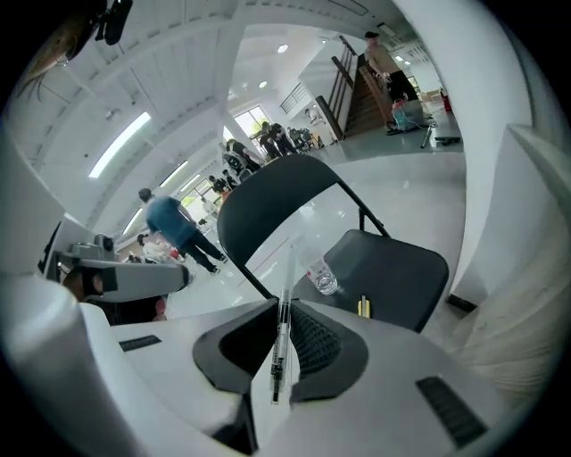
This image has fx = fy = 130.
> Where along the depth axis is the point near (x=364, y=307), counting from the camera, in feet?
About 0.9 feet
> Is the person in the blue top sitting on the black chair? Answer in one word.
No
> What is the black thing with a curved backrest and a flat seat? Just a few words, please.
A folding chair
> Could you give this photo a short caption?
Gripper holding a pen near a folding chair
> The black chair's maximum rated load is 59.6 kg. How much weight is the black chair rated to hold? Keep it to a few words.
59.6 kg
> How far back from the lens is the hall near (x=177, y=227), in feet?
About 5.5 feet
